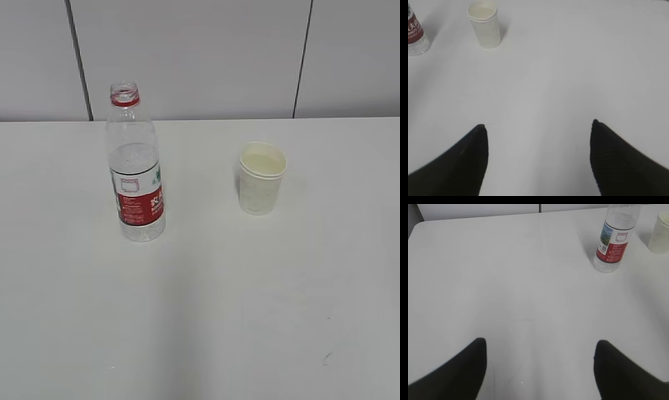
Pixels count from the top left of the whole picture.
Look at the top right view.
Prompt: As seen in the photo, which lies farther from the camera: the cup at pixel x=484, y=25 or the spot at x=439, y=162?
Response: the cup at pixel x=484, y=25

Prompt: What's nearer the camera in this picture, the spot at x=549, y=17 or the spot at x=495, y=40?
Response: the spot at x=495, y=40

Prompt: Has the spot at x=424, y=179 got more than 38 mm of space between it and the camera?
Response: yes

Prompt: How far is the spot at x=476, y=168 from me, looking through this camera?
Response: ~102 mm

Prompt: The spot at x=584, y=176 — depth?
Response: ~347 mm

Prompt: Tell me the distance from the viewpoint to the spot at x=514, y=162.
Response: ~361 mm

